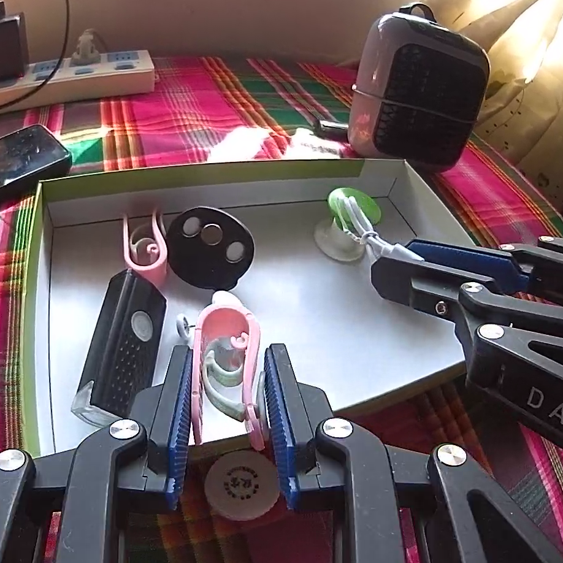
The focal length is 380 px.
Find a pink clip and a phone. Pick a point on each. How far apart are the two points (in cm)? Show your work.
Pink clip: at (143, 251), depth ~ 18.8 cm
Phone: at (4, 168), depth ~ 22.6 cm
Offset in the image plane ~ 12.8 cm
Depth offset = 22.6 - 18.8 = 3.8 cm
Straight-line distance = sqrt(offset in the image plane**2 + depth offset**2) = sqrt(12.8**2 + 3.8**2) = 13.4 cm
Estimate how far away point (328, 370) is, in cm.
16.9
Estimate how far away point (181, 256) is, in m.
0.186
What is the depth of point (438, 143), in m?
0.274
